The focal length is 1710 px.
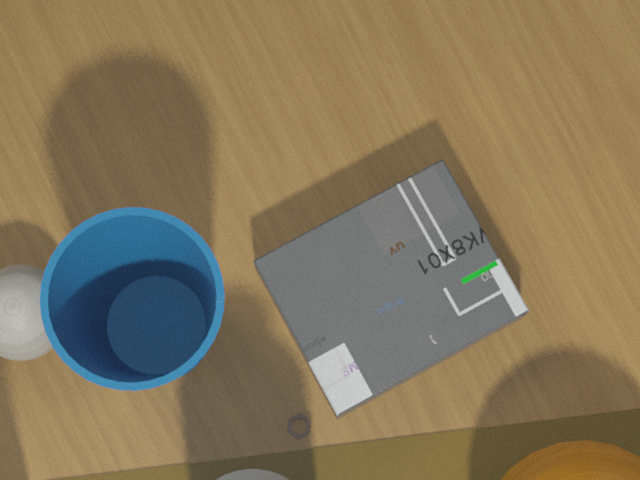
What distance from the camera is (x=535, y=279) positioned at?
2.404 ft

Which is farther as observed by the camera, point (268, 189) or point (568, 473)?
point (268, 189)

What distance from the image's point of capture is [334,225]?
2.322 ft

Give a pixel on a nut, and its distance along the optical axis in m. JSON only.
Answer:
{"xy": [296, 418], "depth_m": 0.718}

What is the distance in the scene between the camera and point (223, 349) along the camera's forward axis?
0.73m

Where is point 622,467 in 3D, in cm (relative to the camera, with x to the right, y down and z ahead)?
(11.6, 8.7, 65.7)

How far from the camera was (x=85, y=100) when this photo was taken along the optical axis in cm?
74.5

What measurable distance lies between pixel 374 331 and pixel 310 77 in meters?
0.12

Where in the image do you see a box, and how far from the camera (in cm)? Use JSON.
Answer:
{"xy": [390, 288], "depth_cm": 70.4}

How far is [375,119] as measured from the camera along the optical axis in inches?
29.28

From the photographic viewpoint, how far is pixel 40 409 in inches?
28.52

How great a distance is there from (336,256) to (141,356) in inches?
3.71

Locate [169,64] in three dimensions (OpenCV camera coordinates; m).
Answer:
(-0.066, -0.077, 0.748)

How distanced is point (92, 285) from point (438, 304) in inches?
5.55

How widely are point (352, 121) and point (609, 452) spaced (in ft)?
0.60

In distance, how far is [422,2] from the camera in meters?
0.75

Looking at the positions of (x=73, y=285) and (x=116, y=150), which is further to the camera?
(x=116, y=150)

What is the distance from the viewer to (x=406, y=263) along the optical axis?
0.70 m
